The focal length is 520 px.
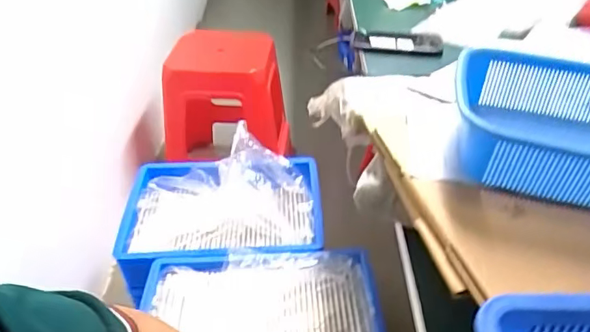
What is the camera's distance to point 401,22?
1.126 meters

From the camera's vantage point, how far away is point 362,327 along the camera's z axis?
0.849 metres

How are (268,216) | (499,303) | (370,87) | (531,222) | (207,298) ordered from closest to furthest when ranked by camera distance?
(499,303)
(531,222)
(370,87)
(207,298)
(268,216)

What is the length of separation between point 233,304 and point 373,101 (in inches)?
17.31

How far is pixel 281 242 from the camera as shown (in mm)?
1029

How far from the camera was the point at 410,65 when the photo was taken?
0.956 metres

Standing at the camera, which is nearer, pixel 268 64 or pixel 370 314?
pixel 370 314

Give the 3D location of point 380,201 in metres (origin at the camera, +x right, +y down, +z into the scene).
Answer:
(0.093, 0.039, 0.555)

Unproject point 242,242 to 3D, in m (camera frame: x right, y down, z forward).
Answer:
(-0.107, 0.157, 1.057)

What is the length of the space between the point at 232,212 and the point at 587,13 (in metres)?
0.799

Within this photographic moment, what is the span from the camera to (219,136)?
2.084 m

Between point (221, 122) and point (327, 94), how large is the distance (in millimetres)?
1327

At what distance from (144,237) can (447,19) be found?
776 mm

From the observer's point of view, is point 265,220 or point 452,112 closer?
point 452,112

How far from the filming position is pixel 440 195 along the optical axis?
501 millimetres

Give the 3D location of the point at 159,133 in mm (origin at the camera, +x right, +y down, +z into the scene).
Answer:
(-478, -114, 1870)

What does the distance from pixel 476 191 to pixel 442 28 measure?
2.045 feet

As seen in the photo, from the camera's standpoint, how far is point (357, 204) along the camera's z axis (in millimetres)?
576

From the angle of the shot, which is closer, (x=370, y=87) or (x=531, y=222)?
(x=531, y=222)

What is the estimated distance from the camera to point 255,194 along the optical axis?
1.052 m

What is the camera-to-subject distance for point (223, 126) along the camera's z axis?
2038 millimetres

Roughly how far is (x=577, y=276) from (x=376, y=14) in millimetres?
819

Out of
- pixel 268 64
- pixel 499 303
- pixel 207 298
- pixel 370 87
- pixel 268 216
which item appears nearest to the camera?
pixel 499 303
